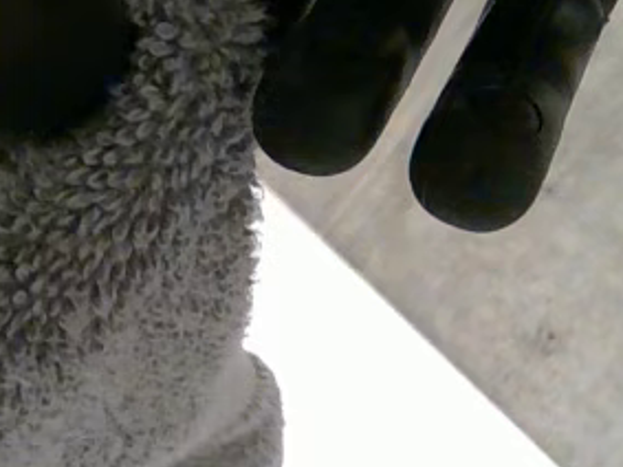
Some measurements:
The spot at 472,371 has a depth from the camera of 76 centimeters.
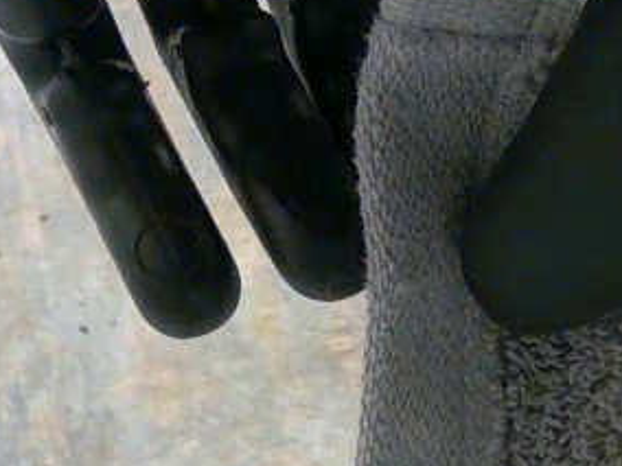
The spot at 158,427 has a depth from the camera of 68 centimeters.
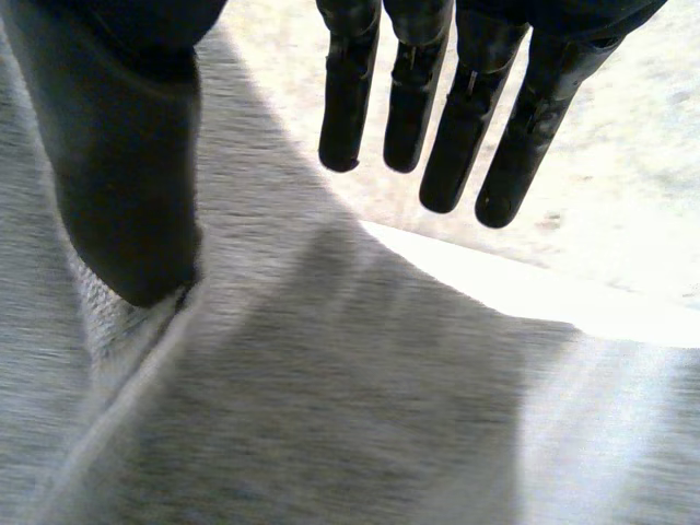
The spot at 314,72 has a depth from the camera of 70 centimeters.
